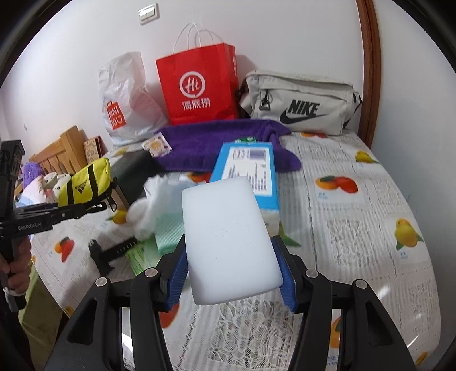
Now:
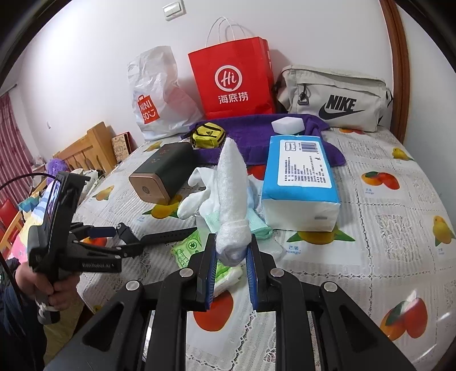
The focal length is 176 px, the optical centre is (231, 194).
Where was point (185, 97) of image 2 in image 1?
[151, 103]
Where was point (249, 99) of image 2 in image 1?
[211, 105]
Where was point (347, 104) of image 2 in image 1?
[310, 108]
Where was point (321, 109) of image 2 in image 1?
[282, 114]
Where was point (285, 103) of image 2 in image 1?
[248, 109]
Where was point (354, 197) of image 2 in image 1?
[305, 202]
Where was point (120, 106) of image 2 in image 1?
[92, 109]
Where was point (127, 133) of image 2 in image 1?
[98, 137]
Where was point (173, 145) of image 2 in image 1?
[134, 153]
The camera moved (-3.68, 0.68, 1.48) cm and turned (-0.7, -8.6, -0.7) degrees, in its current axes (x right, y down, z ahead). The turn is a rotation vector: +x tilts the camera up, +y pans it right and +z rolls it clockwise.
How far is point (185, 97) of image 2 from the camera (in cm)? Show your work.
In image 1: (151, 103)
Lens distortion: too large to triangulate
Depth by eye ≈ 51.0 cm
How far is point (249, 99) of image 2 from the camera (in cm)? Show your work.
In image 1: (211, 105)
Lens distortion: too large to triangulate
Depth by eye ≈ 46.6 cm
